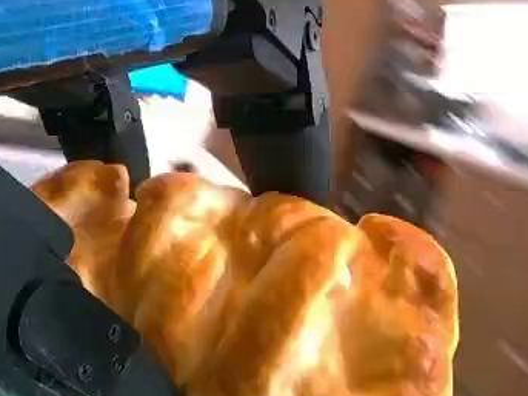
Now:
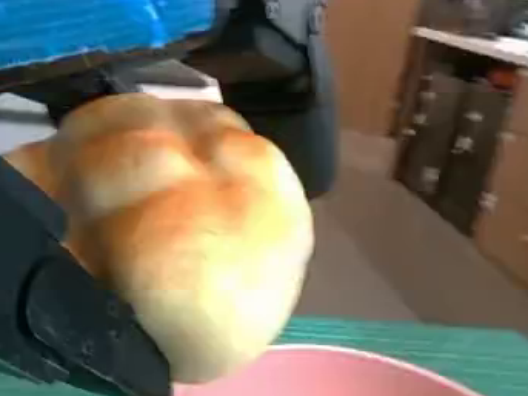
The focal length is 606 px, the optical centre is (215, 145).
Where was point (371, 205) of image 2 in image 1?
hidden
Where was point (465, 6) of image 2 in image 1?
[396, 95]
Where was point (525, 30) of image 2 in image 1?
[451, 121]
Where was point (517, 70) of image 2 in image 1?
[444, 160]
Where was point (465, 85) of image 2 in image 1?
[395, 172]
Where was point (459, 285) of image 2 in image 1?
hidden
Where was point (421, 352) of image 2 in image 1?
out of view
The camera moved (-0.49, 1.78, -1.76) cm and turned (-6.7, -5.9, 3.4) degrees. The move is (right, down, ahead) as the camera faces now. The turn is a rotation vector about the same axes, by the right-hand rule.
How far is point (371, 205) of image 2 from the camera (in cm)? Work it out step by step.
Match in image 1: hidden, so can't triangulate
Depth by eye ≈ 269.1 cm
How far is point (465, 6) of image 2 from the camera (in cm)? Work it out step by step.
Match in image 1: (396, 95)
Lens distortion: small
Without the rotation = (396, 95) rotated by (6.7, 5.9, -3.4) degrees = (465, 6)
Shift in x = 465 - 465 = 0 px, too small to triangulate
Depth by eye ≈ 287.0 cm
